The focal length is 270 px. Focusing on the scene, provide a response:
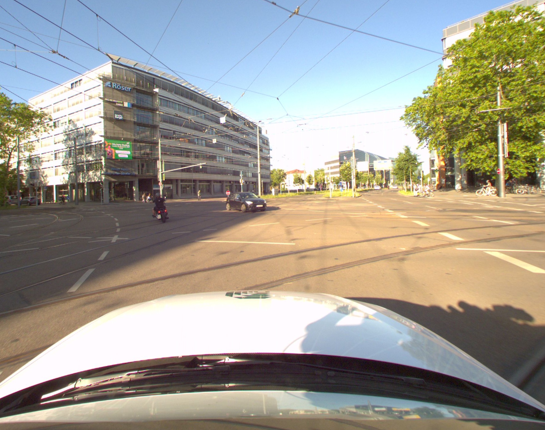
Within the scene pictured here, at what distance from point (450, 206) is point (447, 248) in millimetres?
15075

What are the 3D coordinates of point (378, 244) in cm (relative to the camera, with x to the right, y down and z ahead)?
(262, 71, 730)

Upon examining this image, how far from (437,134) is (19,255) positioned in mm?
41149

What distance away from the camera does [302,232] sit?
31.0 feet

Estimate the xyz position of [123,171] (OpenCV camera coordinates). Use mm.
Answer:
(-26437, -7435, 44671)

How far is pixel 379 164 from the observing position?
220 ft

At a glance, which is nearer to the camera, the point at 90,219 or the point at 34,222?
the point at 34,222

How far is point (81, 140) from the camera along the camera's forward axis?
4593 cm

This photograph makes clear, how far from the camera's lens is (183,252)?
22.1 feet

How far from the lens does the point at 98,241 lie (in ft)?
27.4

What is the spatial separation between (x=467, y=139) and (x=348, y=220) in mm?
29579

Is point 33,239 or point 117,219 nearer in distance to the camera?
point 33,239

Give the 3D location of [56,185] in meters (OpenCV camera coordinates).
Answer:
(-45.30, -5.81, 51.57)

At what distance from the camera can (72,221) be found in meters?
15.2

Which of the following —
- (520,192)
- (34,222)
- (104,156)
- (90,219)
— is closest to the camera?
(34,222)

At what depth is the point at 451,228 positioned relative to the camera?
9901 millimetres

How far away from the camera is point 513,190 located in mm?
36040

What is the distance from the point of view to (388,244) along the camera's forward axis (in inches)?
292

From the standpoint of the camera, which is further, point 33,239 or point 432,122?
point 432,122

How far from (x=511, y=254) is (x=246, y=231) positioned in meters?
6.94

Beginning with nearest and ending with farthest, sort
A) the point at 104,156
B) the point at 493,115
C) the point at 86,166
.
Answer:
the point at 493,115, the point at 104,156, the point at 86,166

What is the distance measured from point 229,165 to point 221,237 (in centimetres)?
6736

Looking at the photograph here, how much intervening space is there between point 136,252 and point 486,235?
32.0 ft
